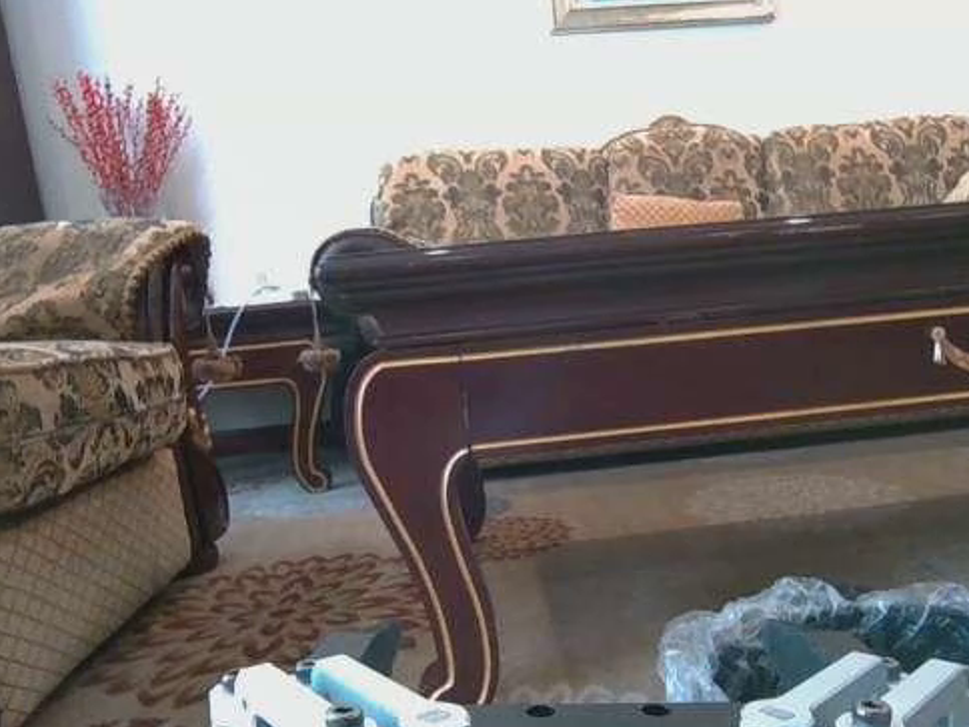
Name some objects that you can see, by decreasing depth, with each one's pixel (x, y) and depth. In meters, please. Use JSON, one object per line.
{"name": "red branch decoration", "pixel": [129, 143], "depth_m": 2.580}
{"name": "throw pillow", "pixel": [627, 211], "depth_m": 2.510}
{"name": "wooden side table", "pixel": [275, 345], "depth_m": 2.027}

